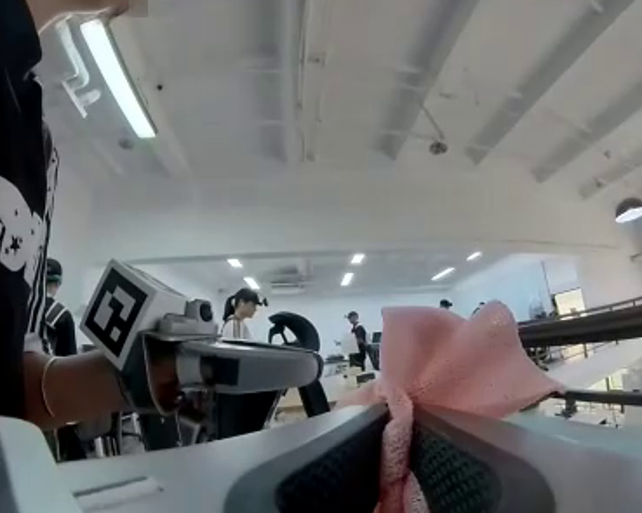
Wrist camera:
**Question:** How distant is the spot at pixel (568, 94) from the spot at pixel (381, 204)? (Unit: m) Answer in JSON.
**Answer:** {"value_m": 3.10}

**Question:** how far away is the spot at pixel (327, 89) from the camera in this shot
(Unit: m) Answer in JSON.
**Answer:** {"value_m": 2.69}

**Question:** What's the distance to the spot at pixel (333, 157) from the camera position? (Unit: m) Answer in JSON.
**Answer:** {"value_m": 3.65}

